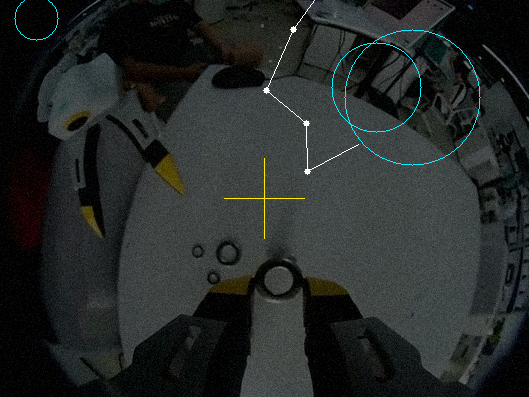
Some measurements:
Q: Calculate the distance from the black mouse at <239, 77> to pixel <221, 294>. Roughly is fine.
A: around 366 mm
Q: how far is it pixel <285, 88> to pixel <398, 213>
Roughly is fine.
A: around 345 mm
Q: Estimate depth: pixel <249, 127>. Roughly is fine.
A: around 281 mm
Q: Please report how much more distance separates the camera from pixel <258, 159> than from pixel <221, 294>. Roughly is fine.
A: around 189 mm
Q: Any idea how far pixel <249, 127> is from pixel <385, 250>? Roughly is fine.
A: around 322 mm
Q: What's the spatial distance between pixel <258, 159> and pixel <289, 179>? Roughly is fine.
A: around 56 mm
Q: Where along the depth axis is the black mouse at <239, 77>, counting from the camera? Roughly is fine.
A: around 287 mm
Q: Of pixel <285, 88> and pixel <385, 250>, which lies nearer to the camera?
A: pixel <385, 250>
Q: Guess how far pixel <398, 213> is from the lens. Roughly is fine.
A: around 276 mm
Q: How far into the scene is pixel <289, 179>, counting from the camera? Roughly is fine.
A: around 266 mm
